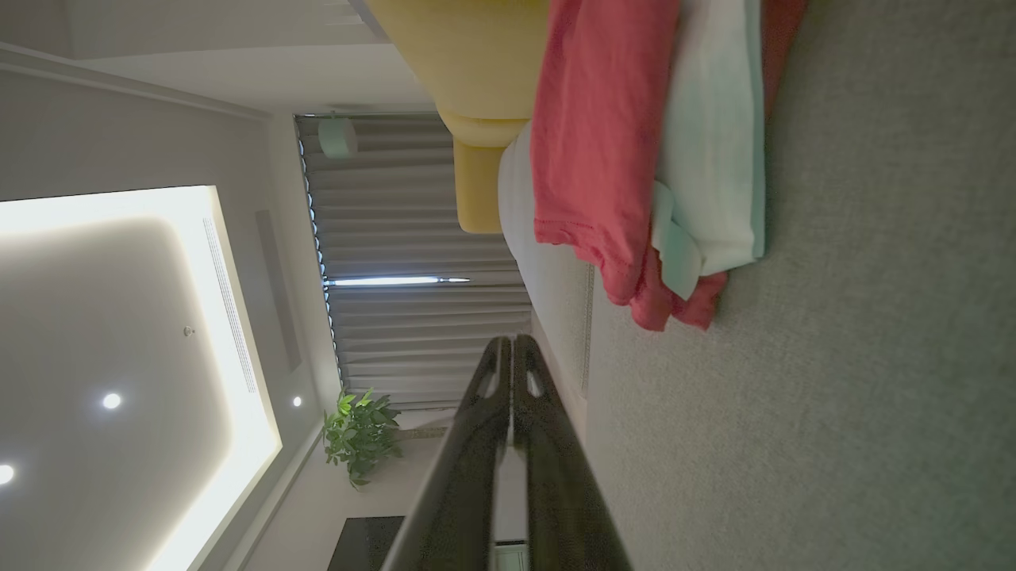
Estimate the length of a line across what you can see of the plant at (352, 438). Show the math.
Real size ≈ 56.1 cm
Endpoints: (328, 441), (394, 435)
Size in pixels = √((394 - 328)² + (441 - 435)²) = 66 px
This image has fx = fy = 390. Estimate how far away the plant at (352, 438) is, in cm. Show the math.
Distance = focal length × real size / size in pixels = 390 × 56.1 / 66 = 331.5 cm
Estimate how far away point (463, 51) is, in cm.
62.7
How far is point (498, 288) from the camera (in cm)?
392.1
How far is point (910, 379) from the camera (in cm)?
10.2
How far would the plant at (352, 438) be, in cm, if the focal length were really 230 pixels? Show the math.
Distance = focal length × real size / size in pixels = 230 × 56.1 / 66 = 195.5 cm
